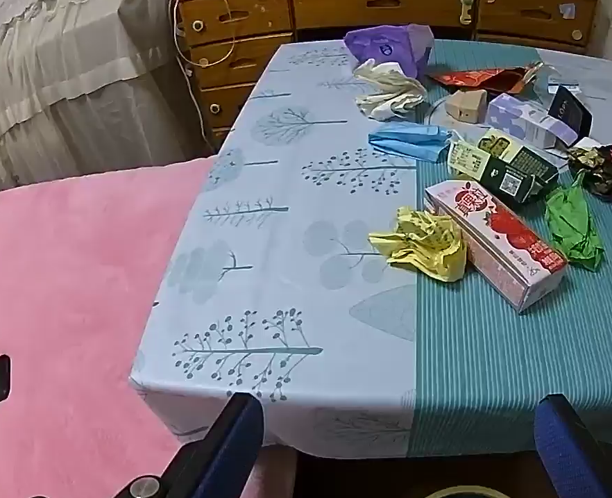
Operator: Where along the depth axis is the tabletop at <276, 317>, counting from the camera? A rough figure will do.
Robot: 0.38 m
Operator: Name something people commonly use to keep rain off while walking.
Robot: An umbrella
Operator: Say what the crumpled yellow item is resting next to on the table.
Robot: The crumpled yellow item is next to a carton with strawberries pictured on it.
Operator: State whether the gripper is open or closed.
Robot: It is open.
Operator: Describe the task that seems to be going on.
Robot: Clearing litter off a table
